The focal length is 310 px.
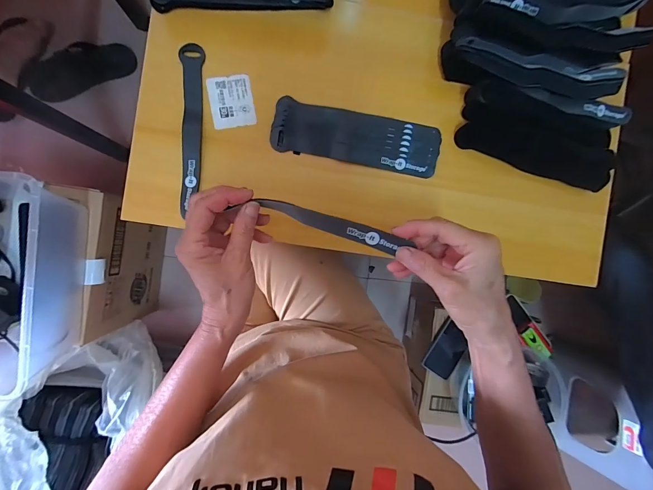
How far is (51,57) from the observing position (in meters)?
0.786

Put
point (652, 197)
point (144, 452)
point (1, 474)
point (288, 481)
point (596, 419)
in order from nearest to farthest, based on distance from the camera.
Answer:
point (288, 481)
point (144, 452)
point (1, 474)
point (652, 197)
point (596, 419)

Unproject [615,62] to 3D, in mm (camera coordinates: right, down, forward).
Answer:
(336, -212, 364)

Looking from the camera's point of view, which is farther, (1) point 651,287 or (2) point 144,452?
(1) point 651,287

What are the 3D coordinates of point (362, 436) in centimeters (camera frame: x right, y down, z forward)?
(2.8, 14.9, 24.4)

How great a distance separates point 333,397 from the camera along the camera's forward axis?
282 mm

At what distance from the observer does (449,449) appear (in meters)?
0.606

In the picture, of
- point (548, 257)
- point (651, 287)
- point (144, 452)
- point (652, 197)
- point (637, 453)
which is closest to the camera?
point (144, 452)

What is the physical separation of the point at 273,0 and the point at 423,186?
0.275 metres

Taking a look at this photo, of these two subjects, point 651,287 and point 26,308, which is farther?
point 651,287

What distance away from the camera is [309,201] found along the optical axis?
36.8 centimetres

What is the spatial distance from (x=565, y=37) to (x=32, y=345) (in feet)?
2.473

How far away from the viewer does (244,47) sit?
38.8 cm

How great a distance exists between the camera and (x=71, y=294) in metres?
0.511

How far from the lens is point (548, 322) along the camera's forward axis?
1.036 metres

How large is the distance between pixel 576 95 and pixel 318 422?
45.3 cm

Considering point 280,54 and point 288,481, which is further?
point 280,54

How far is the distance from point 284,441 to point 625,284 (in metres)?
0.701

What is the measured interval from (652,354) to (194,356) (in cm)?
82.4

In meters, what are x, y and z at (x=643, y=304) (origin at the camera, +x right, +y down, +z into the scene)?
(0.580, 0.110, 0.573)

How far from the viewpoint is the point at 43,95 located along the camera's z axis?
80.1cm

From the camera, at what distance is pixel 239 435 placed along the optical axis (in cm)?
23.8

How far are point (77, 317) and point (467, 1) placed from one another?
0.717 m
